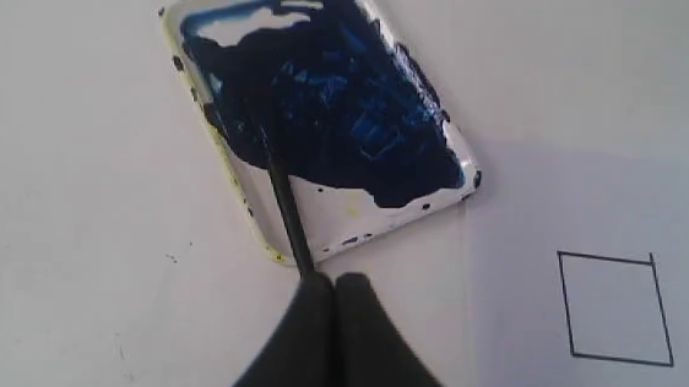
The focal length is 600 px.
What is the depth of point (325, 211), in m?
0.46
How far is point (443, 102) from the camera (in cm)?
53.0
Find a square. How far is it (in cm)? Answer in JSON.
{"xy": [614, 311], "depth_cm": 46.0}
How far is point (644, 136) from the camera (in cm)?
55.2
